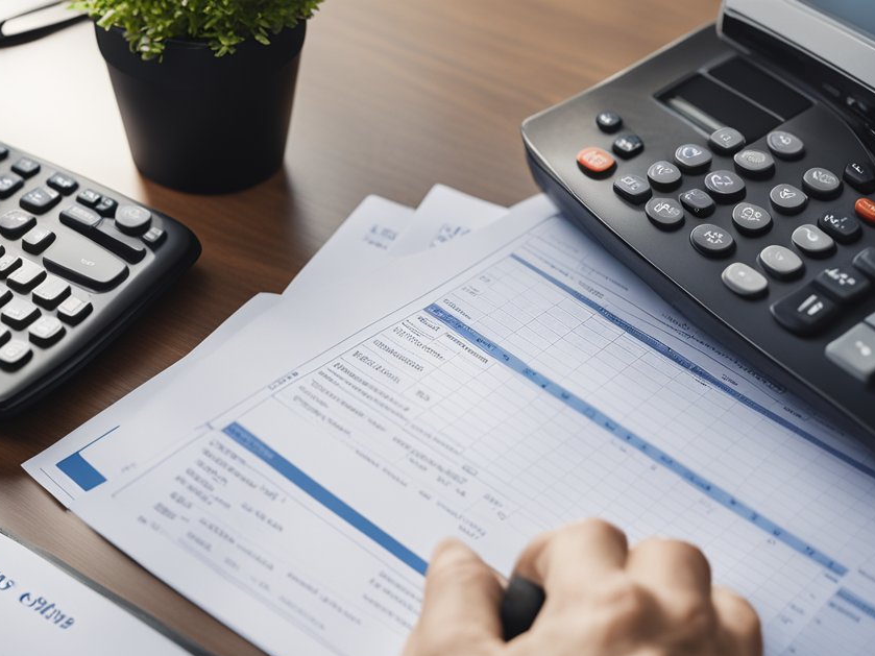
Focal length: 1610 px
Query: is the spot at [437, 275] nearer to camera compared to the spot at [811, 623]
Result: no
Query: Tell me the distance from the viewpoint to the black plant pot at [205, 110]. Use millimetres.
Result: Looks like 628 mm.
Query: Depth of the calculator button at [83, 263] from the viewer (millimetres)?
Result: Roughly 600 mm.
